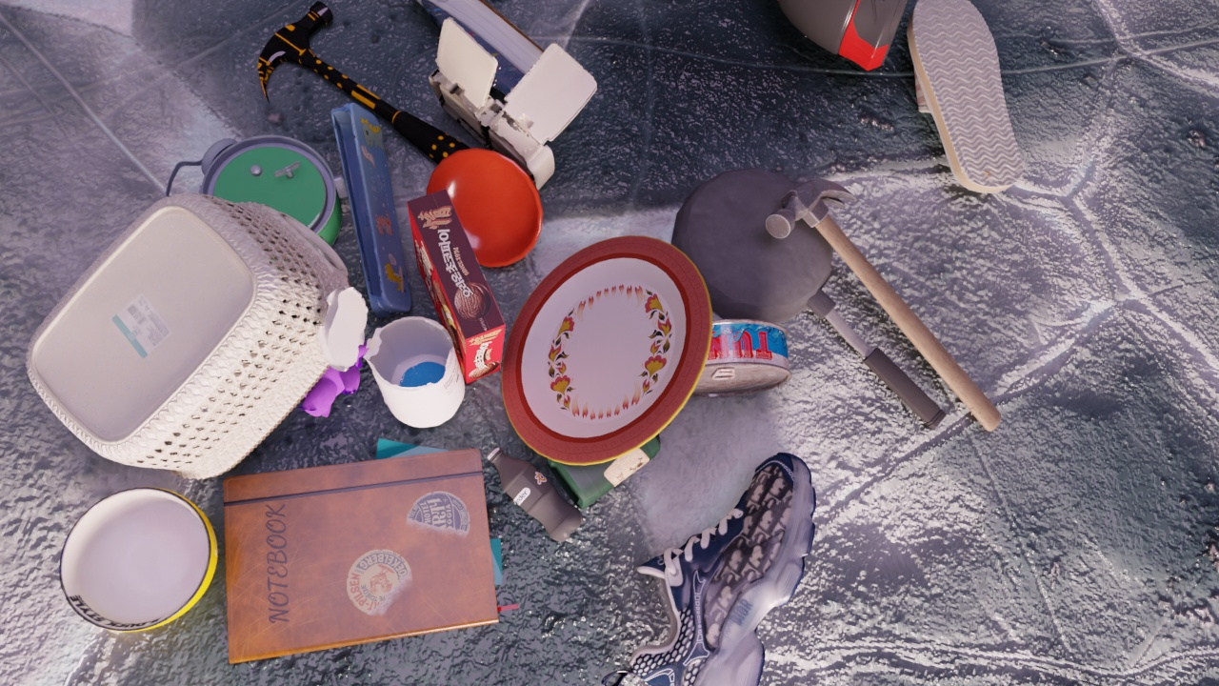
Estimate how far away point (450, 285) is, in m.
0.792
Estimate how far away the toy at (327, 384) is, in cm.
82.1
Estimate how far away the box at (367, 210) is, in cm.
85.3
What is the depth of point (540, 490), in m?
0.808
